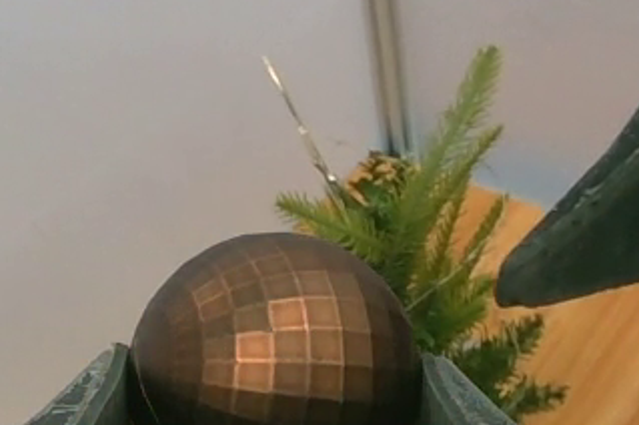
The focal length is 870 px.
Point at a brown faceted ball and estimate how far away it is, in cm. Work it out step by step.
Position in the image: (277, 361)
Edge pixels: (137, 375), (419, 375)
Size in pixels = 419 - 137 = 282 px
Real size ≈ 4.3 cm
Depth = focal length * real size / size in pixels = 870 * 4.3 / 282 = 13.3 cm
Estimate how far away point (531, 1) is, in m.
0.887
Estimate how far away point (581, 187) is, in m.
0.198
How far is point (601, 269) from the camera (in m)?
0.209
